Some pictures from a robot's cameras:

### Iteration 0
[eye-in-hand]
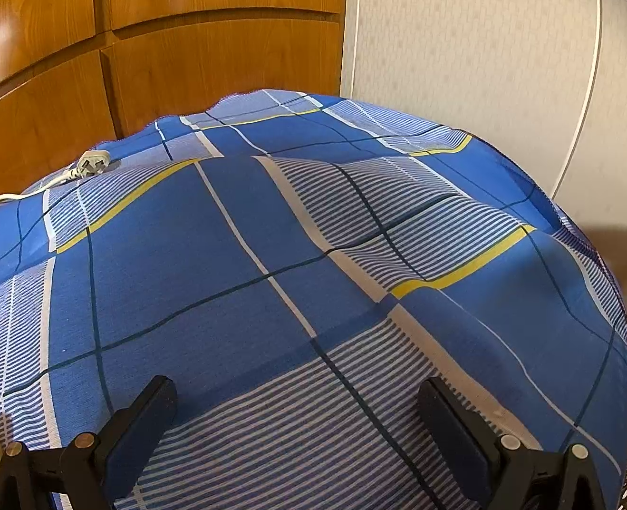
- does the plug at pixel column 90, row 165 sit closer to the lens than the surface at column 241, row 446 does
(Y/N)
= N.
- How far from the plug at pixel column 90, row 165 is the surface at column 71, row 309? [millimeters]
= 183

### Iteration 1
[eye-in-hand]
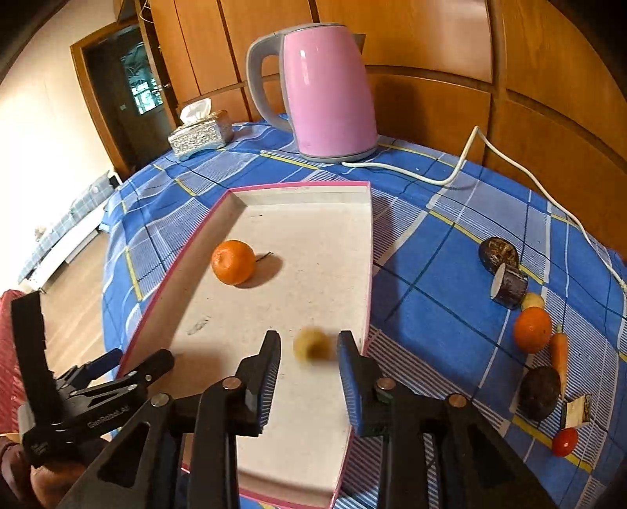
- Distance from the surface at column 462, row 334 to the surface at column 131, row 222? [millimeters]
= 564
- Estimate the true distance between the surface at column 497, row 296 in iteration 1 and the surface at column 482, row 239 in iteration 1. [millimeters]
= 90

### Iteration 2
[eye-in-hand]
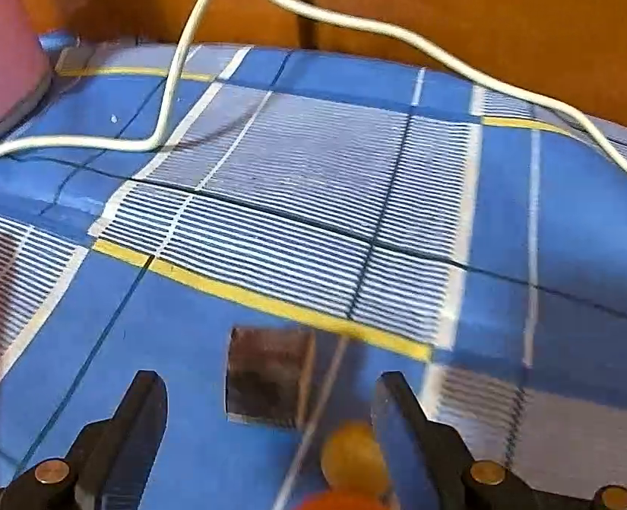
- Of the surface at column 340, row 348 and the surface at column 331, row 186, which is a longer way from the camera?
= surface at column 331, row 186
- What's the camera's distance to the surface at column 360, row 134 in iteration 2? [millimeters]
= 270
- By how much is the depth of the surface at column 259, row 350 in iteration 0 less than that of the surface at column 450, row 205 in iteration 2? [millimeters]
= 117
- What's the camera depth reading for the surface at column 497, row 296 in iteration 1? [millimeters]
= 162
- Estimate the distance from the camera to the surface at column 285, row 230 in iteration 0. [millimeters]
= 177
